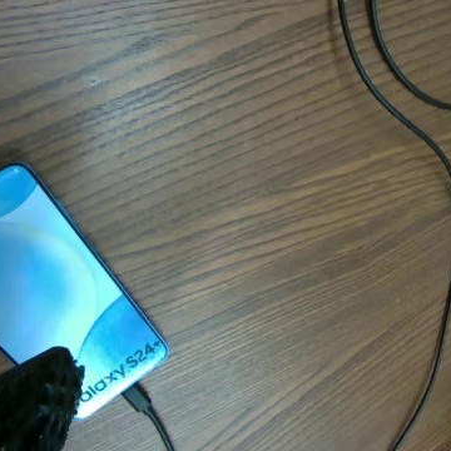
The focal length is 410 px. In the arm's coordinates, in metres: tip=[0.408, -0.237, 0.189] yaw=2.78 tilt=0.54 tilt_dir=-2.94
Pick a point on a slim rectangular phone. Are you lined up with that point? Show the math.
Slim rectangular phone: at (21, 278)
Spot straight below the gripper: (139, 228)
Error right in the image ~ -0.068 m
Error up in the image ~ -0.023 m
Image right, in the arm's axes = (cos(yaw), sin(yaw)) = (cos(2.78), sin(2.78)) = (-0.935, 0.354)
Image up, in the arm's axes = (-sin(yaw), cos(yaw)) = (-0.354, -0.935)
Move = error right * image right + error up * image up = -0.068 * (-0.935, 0.354) + (-0.023) * (-0.354, -0.935) = (0.072, -0.003) m
New position = tip + move = (0.408, -0.237) + (0.072, -0.003) = (0.480, -0.240) m
Distance to move = sqrt(0.072**2 + (-0.003)**2) = 0.072 m
Lined up (within 0.02 m)? 0.072 >= 0.02, so no
